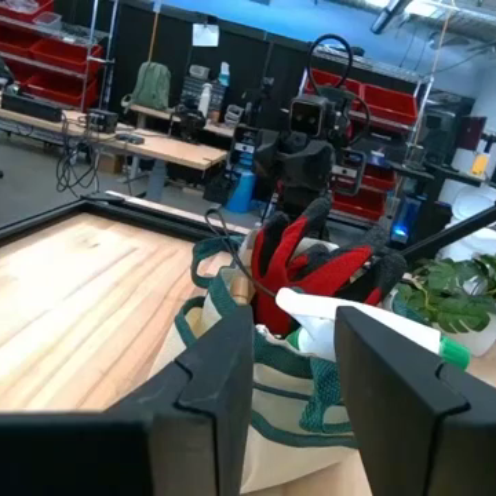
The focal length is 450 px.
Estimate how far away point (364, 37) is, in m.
4.612
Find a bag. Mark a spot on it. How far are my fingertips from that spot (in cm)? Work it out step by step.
Where the fingertips would meet: pixel (297, 330), depth ≈ 11.0 cm
Bag: pixel (149, 95), depth ≈ 425.5 cm
Ahead = object depth - fingertip depth = 425.5 - 11.0 = 414.5 cm
Right of the fingertips ≈ -102.8 cm
Down from the fingertips ≈ -151.6 cm
Distance = sqrt(ahead^2 + right^2 + down^2) = sqrt(414.5^2 + (-102.8)^2 + (-151.6)^2) = 453.2 cm
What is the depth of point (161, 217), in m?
0.818
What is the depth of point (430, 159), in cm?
408.3
